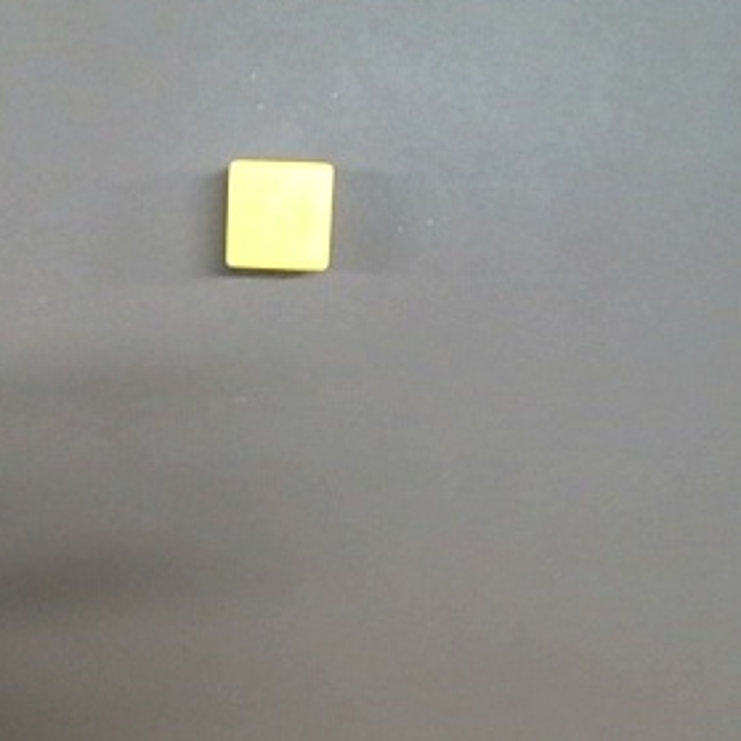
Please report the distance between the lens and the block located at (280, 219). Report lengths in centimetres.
Looks like 48.6 cm.
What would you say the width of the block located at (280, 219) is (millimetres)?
I'd estimate 53 mm.
